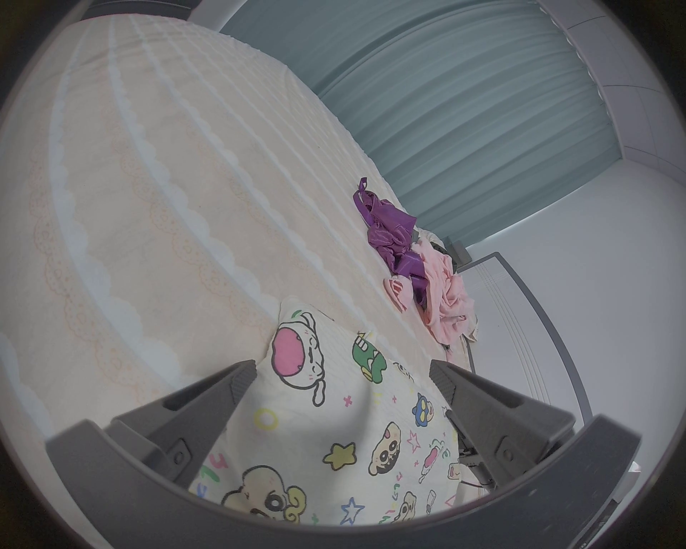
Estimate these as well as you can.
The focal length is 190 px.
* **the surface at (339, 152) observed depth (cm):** 51.4
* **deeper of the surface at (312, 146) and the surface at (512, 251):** surface at (512, 251)
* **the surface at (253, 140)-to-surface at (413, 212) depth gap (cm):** 118.2
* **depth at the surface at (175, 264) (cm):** 9.0
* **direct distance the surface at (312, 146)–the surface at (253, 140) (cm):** 19.3
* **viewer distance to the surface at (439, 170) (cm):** 115.7
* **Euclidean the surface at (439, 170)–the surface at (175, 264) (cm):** 154.5
